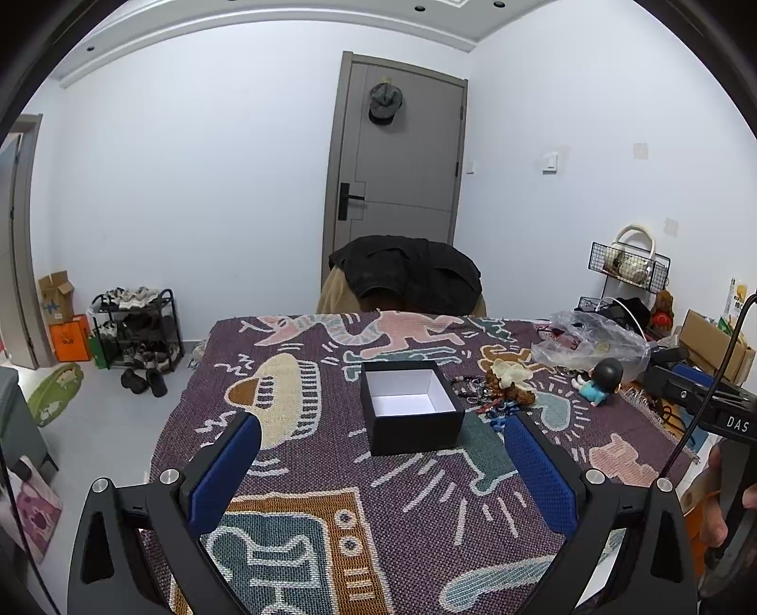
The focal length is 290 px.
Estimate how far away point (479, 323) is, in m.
0.69
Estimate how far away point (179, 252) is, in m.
1.47
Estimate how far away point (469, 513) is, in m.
0.24
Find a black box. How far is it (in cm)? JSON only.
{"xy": [414, 421], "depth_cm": 29.3}
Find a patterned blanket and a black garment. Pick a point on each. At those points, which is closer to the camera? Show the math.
Patterned blanket: at (330, 528), depth ≈ 21.6 cm
Black garment: at (435, 278), depth ≈ 87.8 cm
Comparison: 21.6 < 87.8
Closer: patterned blanket
